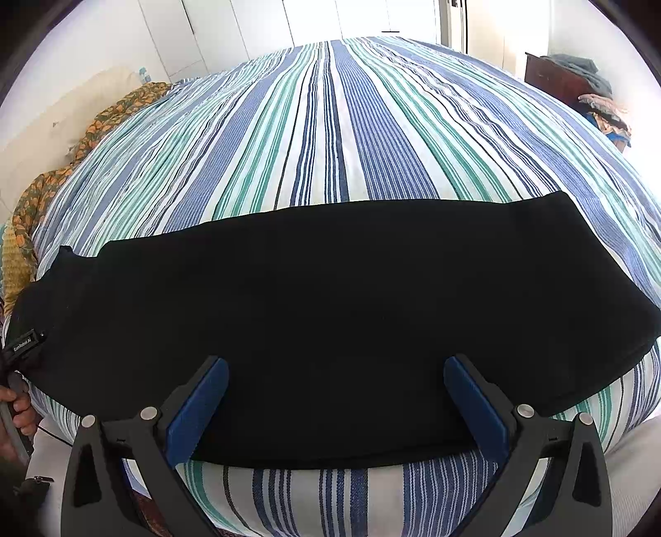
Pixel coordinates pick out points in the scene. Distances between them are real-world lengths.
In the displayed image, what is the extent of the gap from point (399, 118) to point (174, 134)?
53.2cm

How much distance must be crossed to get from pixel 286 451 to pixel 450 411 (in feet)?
0.265

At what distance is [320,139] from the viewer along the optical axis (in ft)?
0.886

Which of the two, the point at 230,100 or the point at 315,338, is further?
the point at 230,100

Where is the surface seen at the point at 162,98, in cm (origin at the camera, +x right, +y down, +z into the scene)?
(-94.2, -102.4, 88.2)

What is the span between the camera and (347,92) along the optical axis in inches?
13.91

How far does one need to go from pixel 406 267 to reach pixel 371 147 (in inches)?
6.49

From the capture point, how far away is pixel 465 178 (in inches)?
7.85

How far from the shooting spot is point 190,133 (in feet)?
1.368

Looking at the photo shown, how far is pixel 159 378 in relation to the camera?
0.417 ft

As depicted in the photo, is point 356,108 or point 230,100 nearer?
point 356,108

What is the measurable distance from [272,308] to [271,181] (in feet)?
0.509

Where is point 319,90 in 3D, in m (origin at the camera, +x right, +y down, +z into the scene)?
(-0.026, -0.365, 0.380)

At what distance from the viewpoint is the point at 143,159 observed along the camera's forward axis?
0.429 meters

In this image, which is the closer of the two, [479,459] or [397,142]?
[479,459]

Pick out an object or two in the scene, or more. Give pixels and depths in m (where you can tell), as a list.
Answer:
- sheet (330, 136): 0.270 m
- dark wooden cabinet (557, 78)

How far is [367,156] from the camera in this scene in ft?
0.762

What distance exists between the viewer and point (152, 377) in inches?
5.03
